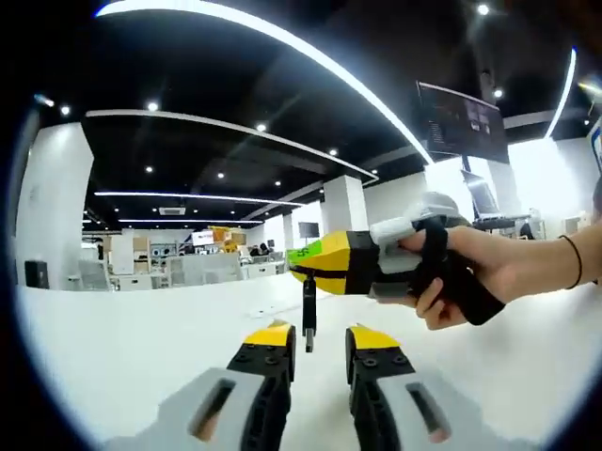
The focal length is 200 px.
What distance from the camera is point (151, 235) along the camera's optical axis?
4889mm

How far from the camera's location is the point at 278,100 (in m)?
2.255

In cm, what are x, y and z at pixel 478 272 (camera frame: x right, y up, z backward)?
(13.5, -3.5, -12.1)

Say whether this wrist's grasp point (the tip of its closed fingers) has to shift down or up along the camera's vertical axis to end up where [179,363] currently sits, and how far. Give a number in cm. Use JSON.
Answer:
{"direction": "down", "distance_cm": 10.2}

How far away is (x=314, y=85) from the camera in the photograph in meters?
2.046

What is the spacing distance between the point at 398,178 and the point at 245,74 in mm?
4677

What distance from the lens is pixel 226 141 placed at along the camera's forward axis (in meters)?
2.876

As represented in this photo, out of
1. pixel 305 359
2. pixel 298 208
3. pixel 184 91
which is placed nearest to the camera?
pixel 305 359

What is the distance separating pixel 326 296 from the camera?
1.537ft

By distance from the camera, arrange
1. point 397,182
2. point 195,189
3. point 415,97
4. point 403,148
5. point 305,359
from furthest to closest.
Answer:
1. point 397,182
2. point 195,189
3. point 403,148
4. point 415,97
5. point 305,359

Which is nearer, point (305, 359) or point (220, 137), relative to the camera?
point (305, 359)

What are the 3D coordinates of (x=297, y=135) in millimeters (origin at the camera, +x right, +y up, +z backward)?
(-311, 1651, -3152)

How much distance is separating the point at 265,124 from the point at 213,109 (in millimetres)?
891

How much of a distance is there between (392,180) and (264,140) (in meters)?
3.748

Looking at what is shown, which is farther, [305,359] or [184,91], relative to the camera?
[184,91]

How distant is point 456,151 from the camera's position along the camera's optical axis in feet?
2.212

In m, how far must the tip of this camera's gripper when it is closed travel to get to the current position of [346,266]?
0.042

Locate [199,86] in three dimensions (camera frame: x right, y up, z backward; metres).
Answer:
(-1.428, 1.780, -1.644)

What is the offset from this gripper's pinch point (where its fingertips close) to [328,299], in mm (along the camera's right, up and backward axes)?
(33, -107, -317)

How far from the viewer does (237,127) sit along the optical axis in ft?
7.627

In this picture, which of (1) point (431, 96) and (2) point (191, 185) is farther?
(2) point (191, 185)

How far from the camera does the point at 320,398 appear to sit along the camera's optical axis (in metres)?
0.118

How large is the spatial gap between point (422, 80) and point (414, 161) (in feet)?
8.657

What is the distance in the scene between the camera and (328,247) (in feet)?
0.489

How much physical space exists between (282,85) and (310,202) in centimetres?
418.6

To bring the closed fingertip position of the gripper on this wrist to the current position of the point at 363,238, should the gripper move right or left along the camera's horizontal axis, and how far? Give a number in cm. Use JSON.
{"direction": "right", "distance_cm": 3.9}

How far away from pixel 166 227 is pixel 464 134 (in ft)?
23.783
